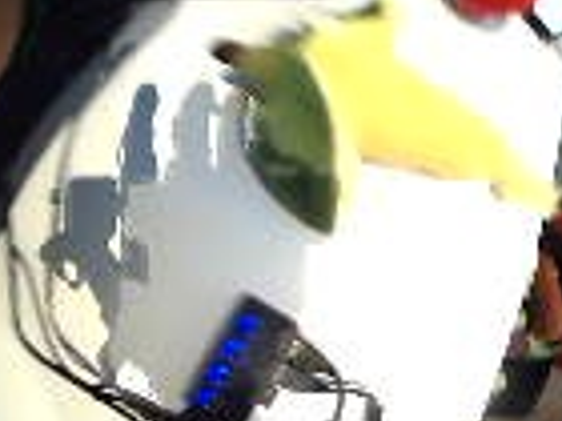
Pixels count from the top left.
For the surface at (x=447, y=14) versus the surface at (x=194, y=310), closer to the camera is the surface at (x=194, y=310).
From the viewpoint of this photo, the surface at (x=214, y=82) is 203 mm away.
The segment joining the surface at (x=214, y=82) and the surface at (x=158, y=242) has a length of 106 mm.
Between the surface at (x=527, y=114) and the surface at (x=158, y=242), the lens is nearest to the surface at (x=158, y=242).
The segment joining the surface at (x=194, y=310) and the surface at (x=447, y=14) has a length of 315 mm.
